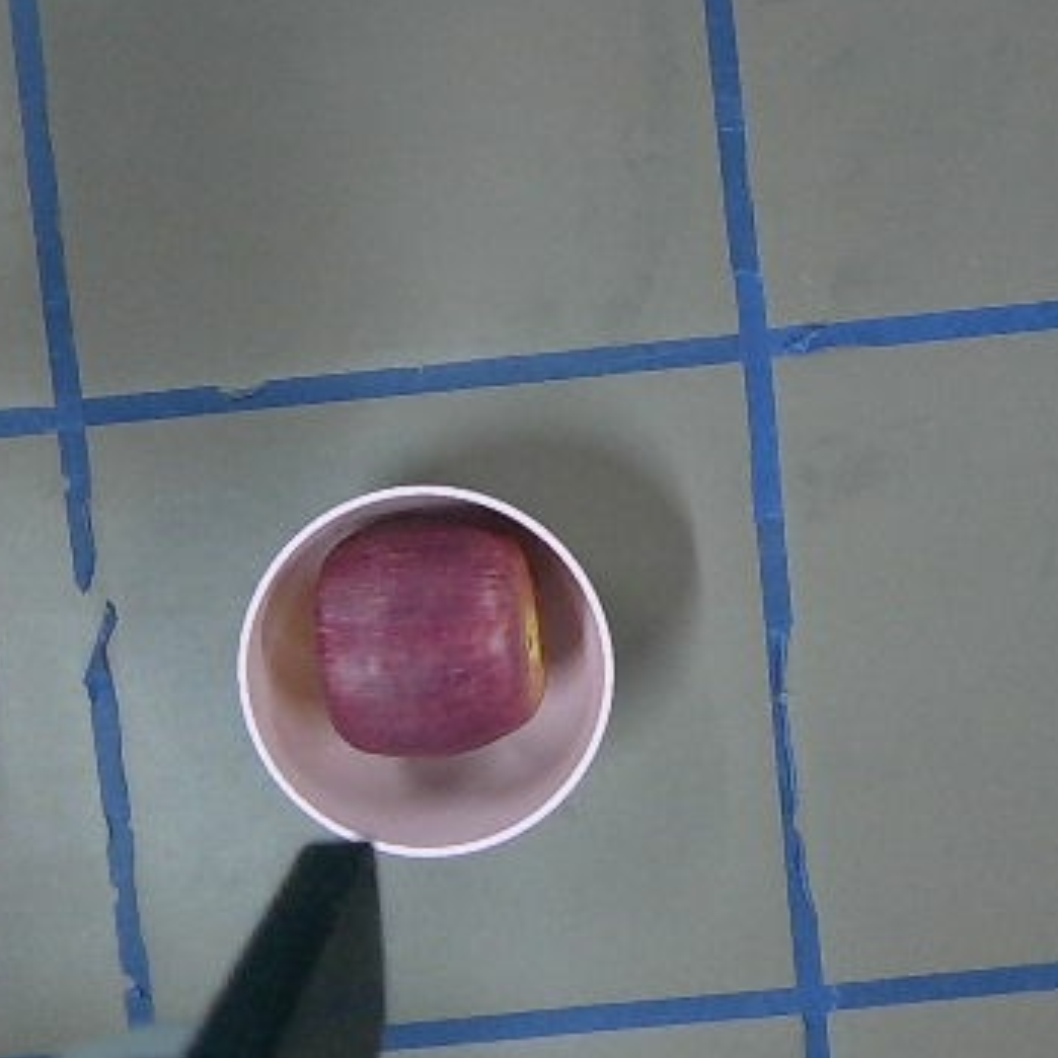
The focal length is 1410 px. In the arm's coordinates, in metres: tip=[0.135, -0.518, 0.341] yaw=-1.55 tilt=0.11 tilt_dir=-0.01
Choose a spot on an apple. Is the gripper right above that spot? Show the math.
Apple: pixel (430, 633)
Going straight down, the gripper lands at: (739, 528)
Gap right in the image ≈ -0.101 m
Gap up in the image ≈ -0.025 m
Image right, in the arm's axes = (cos(yaw), sin(yaw)) = (cos(-1.55), sin(-1.55)) = (0.021, -1.000)
Image up, in the arm's axes = (-sin(yaw), cos(yaw)) = (1.000, 0.021)
Move = gap right × image right + gap up × image up = -0.101 × (0.021, -1.000) + (-0.025) × (1.000, 0.021) = (-0.027, 0.100) m
New position = tip + move = (0.135, -0.518) + (-0.027, 0.100) = (0.108, -0.418) m
Length of the move = √((-0.027)² + 0.100²) = 0.104 m
Lined up (within 0.02 m)? 0.104 ≥ 0.02, so no
